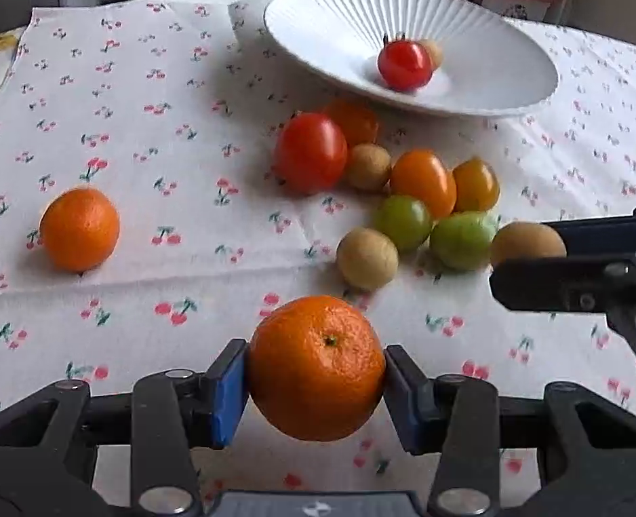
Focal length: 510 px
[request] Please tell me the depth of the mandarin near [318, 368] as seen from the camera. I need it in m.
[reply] 0.128
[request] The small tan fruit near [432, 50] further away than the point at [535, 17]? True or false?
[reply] false
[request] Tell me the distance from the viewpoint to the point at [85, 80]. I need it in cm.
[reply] 32.1
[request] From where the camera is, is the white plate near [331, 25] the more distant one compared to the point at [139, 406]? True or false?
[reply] true
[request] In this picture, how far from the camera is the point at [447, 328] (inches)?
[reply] 8.6
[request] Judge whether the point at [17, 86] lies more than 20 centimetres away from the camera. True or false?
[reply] true
